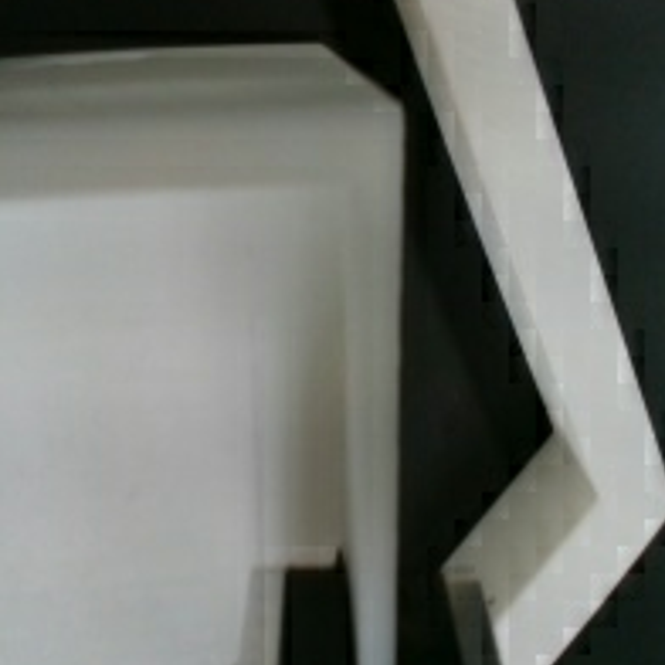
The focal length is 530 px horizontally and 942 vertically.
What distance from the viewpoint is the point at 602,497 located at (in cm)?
17.0

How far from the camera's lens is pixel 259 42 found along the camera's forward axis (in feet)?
0.537

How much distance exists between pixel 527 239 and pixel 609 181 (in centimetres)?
4.9

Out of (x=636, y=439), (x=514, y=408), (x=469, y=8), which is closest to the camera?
(x=469, y=8)

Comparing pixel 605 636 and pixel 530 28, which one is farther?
pixel 605 636

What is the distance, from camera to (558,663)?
214 mm

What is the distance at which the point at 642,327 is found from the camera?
19.2 centimetres

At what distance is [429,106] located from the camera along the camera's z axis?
0.563 ft

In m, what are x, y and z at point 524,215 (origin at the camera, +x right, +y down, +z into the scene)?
(0.054, -0.019, 0.152)

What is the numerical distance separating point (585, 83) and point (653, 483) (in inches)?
2.95

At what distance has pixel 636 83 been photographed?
17.7 cm

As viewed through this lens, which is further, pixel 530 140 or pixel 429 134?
pixel 429 134

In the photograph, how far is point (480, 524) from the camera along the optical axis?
7.85 inches

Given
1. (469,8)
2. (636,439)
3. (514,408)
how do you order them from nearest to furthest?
(469,8)
(636,439)
(514,408)

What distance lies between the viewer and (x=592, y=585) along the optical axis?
175mm

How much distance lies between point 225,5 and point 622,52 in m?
0.127

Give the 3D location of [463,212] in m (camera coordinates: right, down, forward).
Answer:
(0.043, -0.023, 0.179)

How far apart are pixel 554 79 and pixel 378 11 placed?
0.059 m

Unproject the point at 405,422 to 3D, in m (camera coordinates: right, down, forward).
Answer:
(0.026, 0.018, 0.190)

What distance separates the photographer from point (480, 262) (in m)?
0.183

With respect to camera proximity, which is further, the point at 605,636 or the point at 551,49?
the point at 605,636

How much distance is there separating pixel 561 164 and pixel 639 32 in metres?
0.051

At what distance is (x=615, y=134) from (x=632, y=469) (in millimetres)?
62
